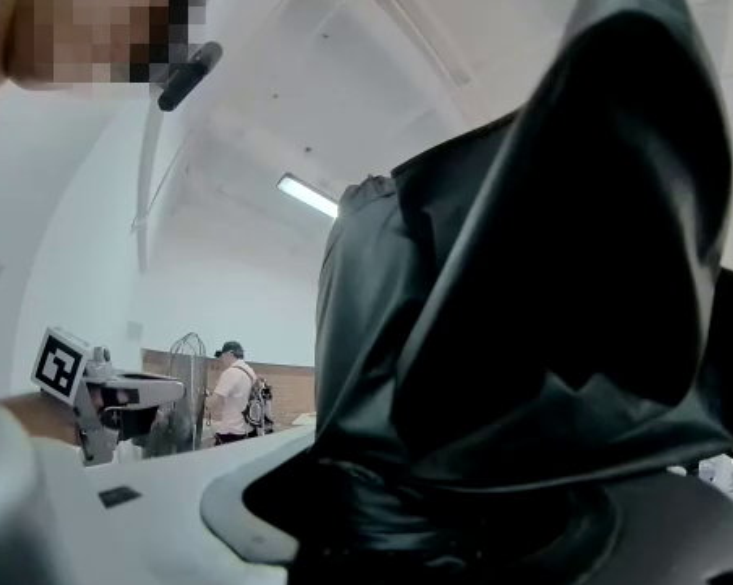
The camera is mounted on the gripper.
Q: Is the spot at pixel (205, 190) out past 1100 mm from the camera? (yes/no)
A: yes
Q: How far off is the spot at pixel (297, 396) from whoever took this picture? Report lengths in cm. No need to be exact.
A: approximately 321 cm
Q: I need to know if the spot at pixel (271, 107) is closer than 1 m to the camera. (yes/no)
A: no
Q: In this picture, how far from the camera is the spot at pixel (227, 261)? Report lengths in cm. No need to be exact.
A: approximately 275 cm
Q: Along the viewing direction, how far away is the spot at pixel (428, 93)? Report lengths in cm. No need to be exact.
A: approximately 162 cm
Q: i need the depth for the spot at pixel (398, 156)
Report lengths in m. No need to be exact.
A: approximately 2.22 m
